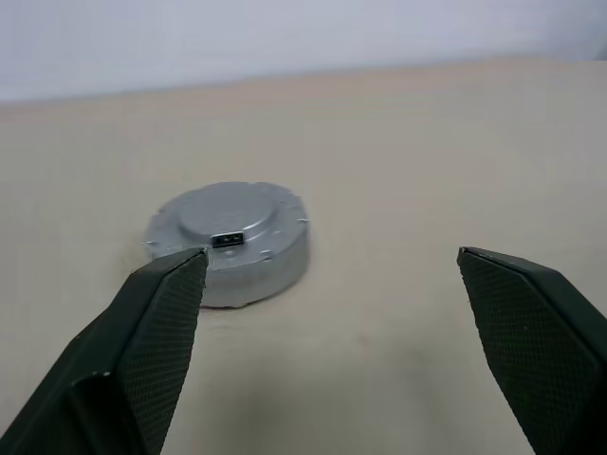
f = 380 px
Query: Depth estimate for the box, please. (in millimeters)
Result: no box visible
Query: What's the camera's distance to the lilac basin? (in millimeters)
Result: not in the image
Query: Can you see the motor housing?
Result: yep
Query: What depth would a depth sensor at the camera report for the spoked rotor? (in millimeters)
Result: can't see any spoked rotor
